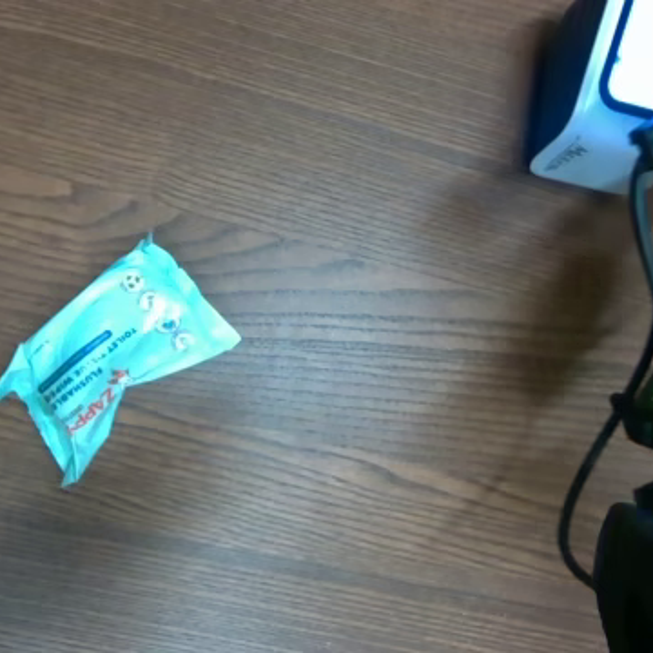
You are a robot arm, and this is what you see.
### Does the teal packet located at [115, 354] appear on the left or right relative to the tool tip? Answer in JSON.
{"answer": "left"}

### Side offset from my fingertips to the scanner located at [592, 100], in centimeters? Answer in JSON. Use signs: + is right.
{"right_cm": 18.6}

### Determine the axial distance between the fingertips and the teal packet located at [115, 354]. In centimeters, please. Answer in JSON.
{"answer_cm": 21.5}

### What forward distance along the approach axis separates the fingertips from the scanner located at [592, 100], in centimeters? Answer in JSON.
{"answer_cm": 29.8}

